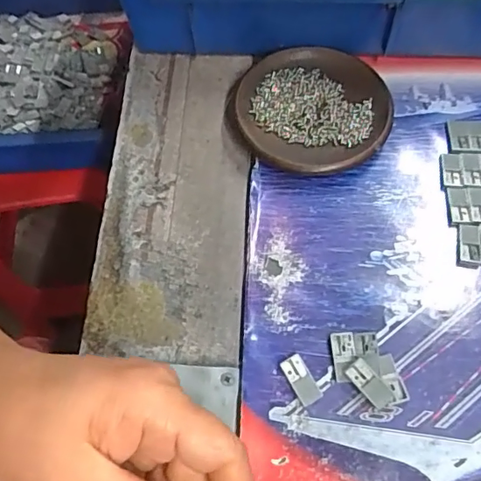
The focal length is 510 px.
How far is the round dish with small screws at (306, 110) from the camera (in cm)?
37.4
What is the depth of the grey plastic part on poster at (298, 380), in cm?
29.4
